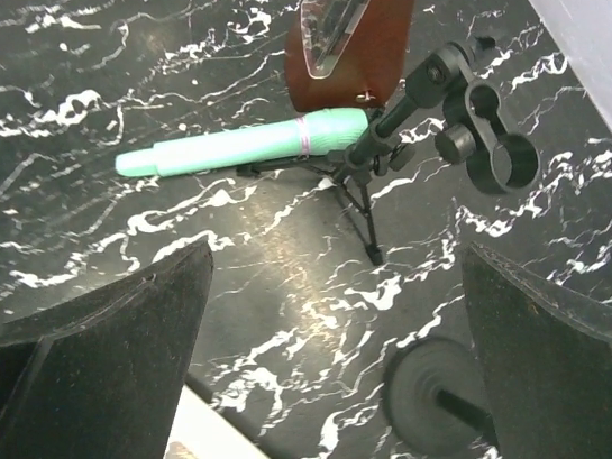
<question>What is the current distance between the fingertips and the teal-green microphone, in cm? Format: JSON</question>
<answer>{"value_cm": 28.1}</answer>
<question>What is the current distance between the fingertips and the round-base stand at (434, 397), in cm? Format: JSON</question>
<answer>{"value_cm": 33.3}</answer>
<question>What is the current distance between the fingertips and the brown pyramid metronome, in cm? Format: JSON</question>
<answer>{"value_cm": 24.2}</answer>
